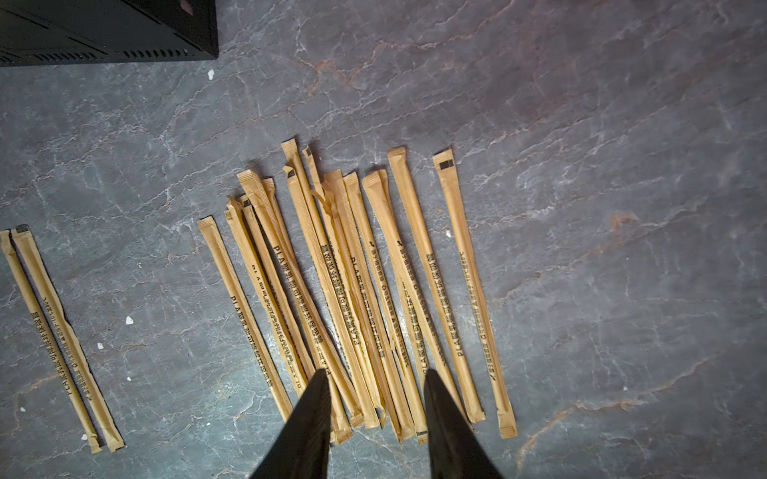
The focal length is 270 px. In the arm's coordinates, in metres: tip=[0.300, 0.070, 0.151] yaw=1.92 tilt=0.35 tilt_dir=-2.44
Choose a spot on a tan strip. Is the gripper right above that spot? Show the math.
Tan strip: at (443, 160)
Spot straight below the gripper: (400, 276)
Offset right in the image ≈ 0.033 m
Offset up in the image ≈ 0.089 m
Image right, in the arm's axes = (cos(yaw), sin(yaw)) = (cos(1.92), sin(1.92)) = (-0.342, 0.940)
Image up, in the arm's axes = (-sin(yaw), cos(yaw)) = (-0.940, -0.342)
Move = offset right × image right + offset up × image up = 0.033 × (-0.342, 0.940) + 0.089 × (-0.940, -0.342) = (-0.095, 0.001) m
Target = tip + move = (0.300, 0.070) + (-0.095, 0.001) = (0.205, 0.071) m
Distance to move = √((-0.095)² + 0.001²) = 0.095 m
Lined up (within 0.02 m)? 0.095 ≥ 0.02, so no
